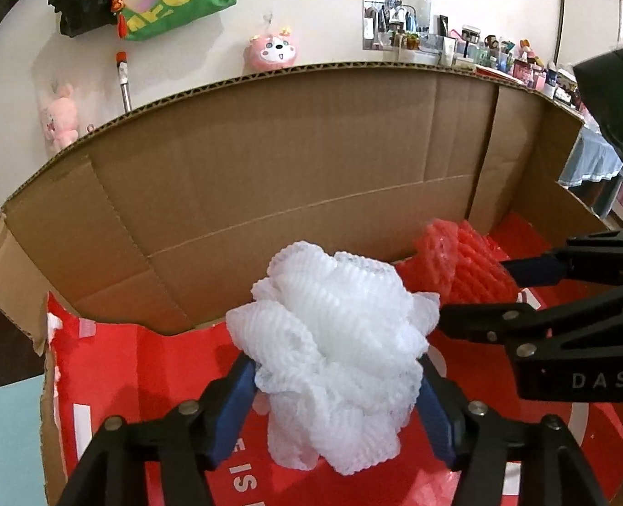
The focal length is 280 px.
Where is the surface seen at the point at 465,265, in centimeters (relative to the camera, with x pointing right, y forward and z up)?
(8.8, 14.3, -0.6)

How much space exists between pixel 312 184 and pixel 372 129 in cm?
4.0

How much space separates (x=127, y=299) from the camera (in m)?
0.138

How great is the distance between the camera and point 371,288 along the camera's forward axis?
104 millimetres

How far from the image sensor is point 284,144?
0.117 meters

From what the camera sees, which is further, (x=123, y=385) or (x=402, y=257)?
(x=402, y=257)

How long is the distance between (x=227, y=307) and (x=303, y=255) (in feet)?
0.275

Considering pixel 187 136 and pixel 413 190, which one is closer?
pixel 187 136

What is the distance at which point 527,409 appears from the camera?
0.376 feet

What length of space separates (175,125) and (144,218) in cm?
4.6

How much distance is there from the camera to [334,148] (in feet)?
0.411

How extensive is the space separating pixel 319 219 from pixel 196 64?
2.980 feet

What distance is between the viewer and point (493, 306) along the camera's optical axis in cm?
11.2

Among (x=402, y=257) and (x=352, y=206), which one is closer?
(x=352, y=206)

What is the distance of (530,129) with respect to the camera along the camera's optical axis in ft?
0.479

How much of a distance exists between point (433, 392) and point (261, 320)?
6.8cm

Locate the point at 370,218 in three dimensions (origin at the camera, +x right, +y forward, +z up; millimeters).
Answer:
(35, 164, 21)

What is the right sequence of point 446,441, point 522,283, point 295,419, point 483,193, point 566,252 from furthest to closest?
point 483,193 → point 522,283 → point 566,252 → point 295,419 → point 446,441

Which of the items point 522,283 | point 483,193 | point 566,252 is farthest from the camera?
point 483,193

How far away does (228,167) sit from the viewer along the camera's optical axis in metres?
0.115

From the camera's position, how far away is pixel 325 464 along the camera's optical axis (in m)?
0.112

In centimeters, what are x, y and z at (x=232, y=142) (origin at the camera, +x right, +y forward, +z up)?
(-3.3, 10.8, 4.7)

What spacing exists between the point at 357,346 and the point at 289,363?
2.6 cm
